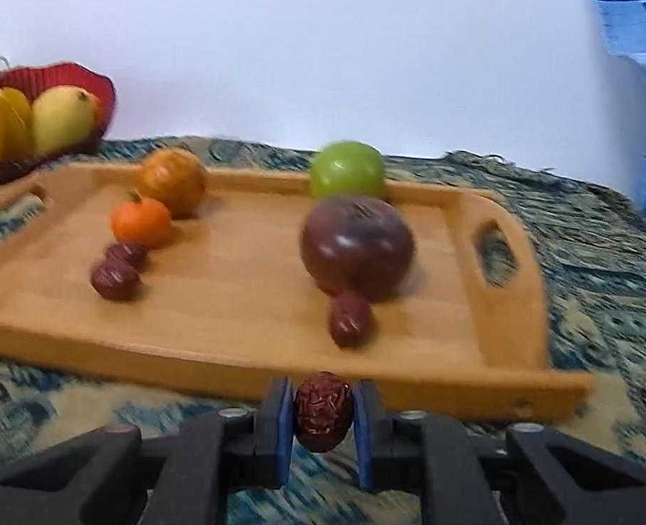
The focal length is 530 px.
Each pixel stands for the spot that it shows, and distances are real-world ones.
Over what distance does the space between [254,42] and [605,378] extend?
2.120 feet

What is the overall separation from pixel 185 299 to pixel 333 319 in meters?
0.088

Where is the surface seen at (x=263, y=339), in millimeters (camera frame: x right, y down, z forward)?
(-29, 37, 257)

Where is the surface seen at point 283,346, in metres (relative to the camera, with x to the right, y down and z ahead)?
(-0.019, 0.040, 0.253)

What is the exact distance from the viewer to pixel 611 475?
0.070 metres

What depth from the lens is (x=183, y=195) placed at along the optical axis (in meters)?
0.369

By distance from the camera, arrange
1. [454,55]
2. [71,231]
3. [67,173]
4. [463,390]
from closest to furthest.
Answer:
[463,390], [71,231], [67,173], [454,55]

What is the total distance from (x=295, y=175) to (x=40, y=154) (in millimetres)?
307

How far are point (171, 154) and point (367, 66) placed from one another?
0.426 m

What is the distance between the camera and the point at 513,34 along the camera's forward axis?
665 millimetres

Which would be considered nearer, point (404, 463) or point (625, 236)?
point (404, 463)

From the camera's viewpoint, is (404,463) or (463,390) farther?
(463,390)

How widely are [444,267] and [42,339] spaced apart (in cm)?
24.1

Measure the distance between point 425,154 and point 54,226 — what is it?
21.16 inches

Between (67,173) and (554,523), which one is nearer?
(554,523)

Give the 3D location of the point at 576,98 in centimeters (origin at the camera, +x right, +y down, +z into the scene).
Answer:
(37.4, -24.1, 69.0)

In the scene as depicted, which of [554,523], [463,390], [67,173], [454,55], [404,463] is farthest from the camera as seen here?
[454,55]

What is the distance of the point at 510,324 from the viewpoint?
250 millimetres

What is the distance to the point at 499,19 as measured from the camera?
66.0 cm

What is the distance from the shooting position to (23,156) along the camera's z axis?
0.517 meters

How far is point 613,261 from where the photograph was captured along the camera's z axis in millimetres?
388

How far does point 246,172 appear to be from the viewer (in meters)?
0.440

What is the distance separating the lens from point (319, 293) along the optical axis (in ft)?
0.980
